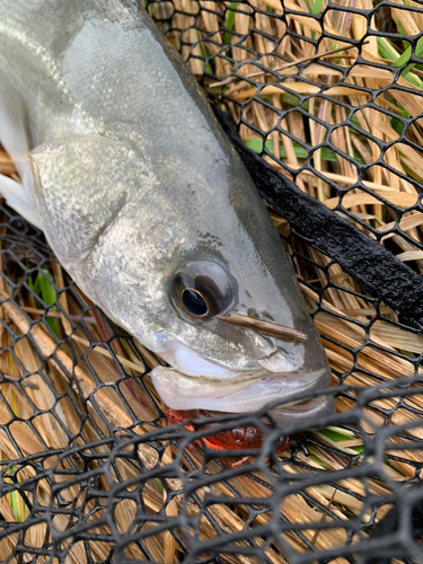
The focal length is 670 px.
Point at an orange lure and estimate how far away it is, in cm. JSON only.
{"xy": [225, 437], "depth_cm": 27.7}
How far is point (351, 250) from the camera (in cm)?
29.4
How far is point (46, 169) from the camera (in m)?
0.296
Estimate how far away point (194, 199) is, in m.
0.275
